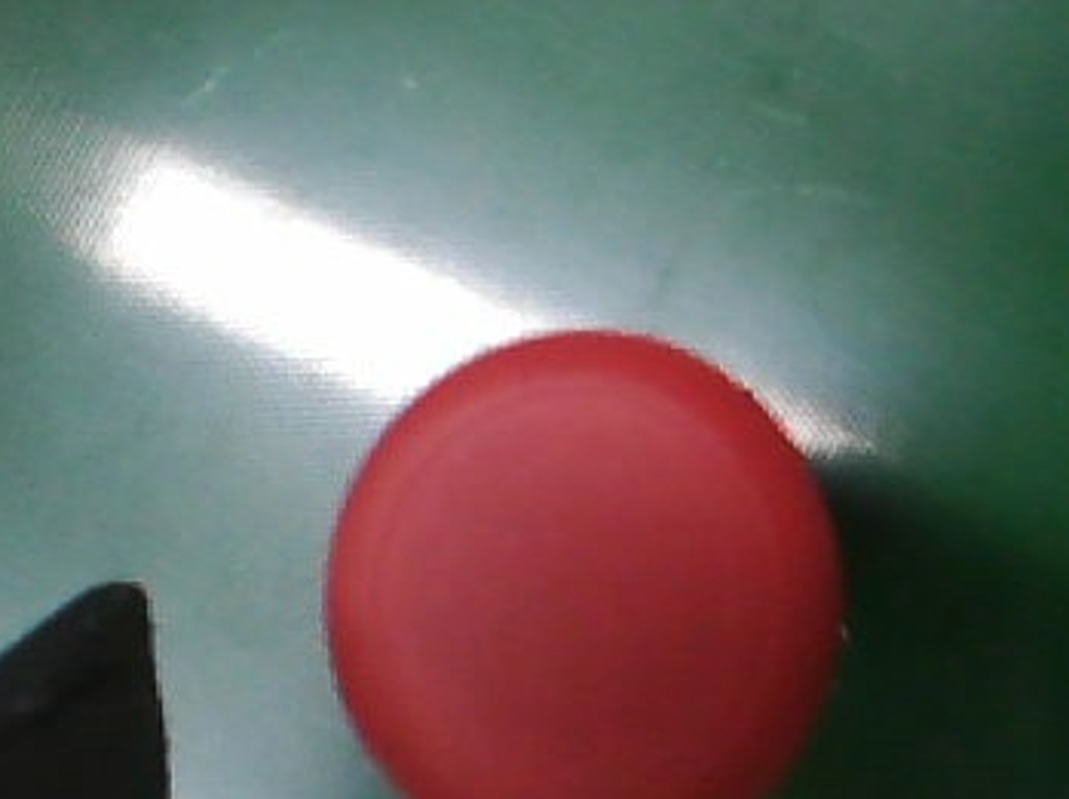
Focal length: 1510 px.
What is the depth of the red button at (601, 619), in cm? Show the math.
Actual size ≈ 3.8 cm
Opposite edges: (399, 417), (770, 788)
Size in the image = √((770 - 399)² + (788 - 417)²) = 525 px
Depth = focal length × actual size / size in the image = 1510 × 3.8 / 525 = 10.9 cm
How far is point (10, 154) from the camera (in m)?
0.193
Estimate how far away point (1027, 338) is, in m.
0.181
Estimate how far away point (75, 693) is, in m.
0.097
